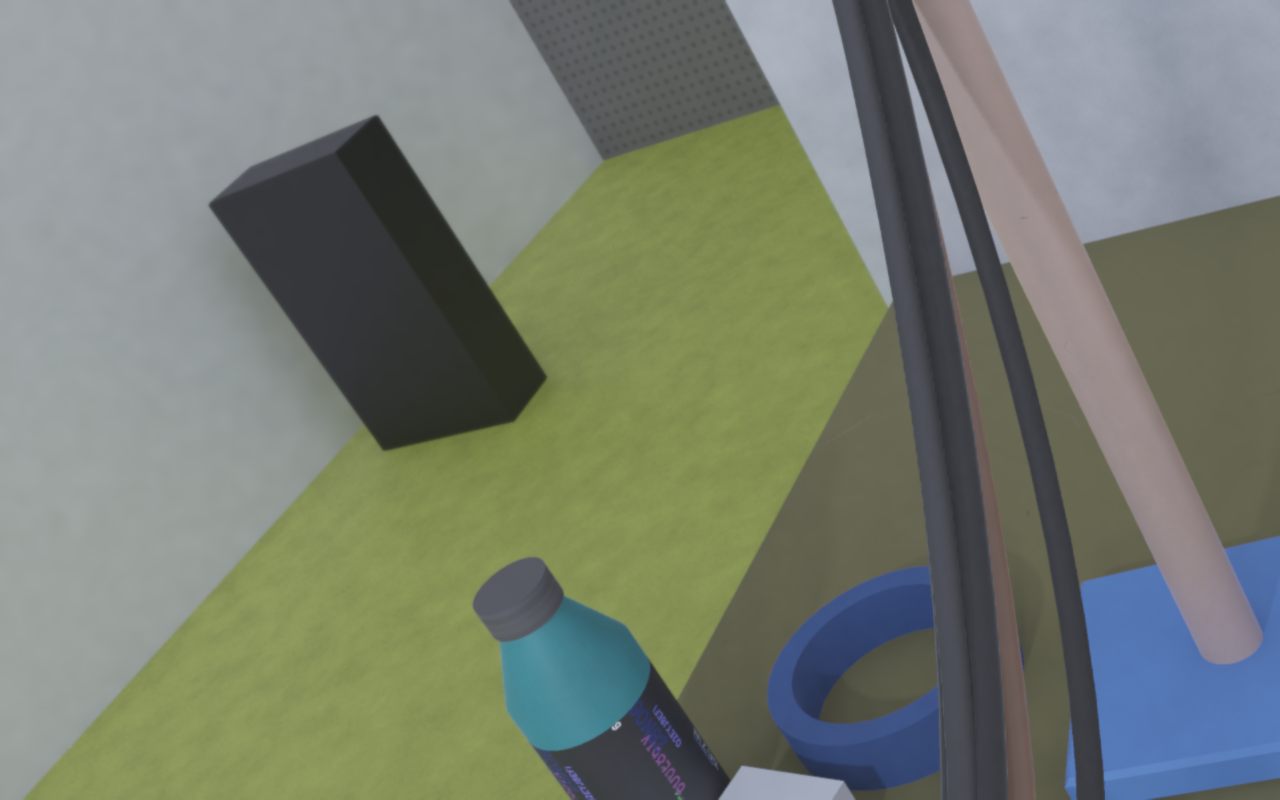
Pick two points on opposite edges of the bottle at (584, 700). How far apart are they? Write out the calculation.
Physical size ≈ 5.1 cm
Opposite edges: (528, 740), (647, 657)
Apparent size = √((647 − 528)² + (740 − 657)²) = 145 px
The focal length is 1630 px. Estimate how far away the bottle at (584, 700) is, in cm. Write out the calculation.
Distance from the camera = focal length × physical size / apparent size = 1630 × 5.1 / 145 = 57.3 cm
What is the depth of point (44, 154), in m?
2.99
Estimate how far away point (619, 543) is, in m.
2.45
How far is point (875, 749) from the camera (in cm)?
59.1
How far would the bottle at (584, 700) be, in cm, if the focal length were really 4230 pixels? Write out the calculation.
Distance from the camera = focal length × physical size / apparent size = 4230 × 5.1 / 145 = 148.8 cm
